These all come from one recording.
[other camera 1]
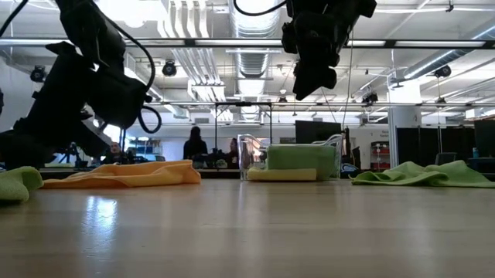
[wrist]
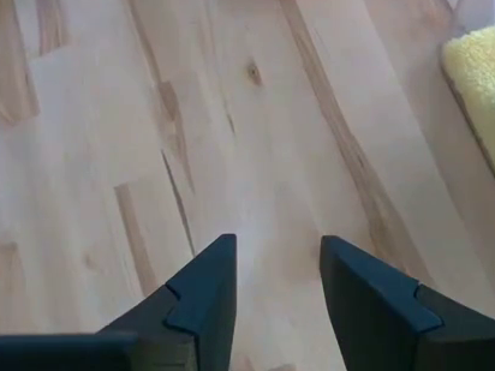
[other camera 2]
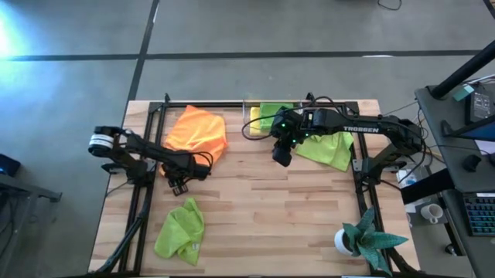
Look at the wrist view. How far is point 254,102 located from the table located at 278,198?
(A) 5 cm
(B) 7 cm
B
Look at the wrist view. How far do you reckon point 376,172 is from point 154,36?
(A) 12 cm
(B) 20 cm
B
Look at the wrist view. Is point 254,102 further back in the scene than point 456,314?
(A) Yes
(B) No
A
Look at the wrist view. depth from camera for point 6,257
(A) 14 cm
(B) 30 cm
B
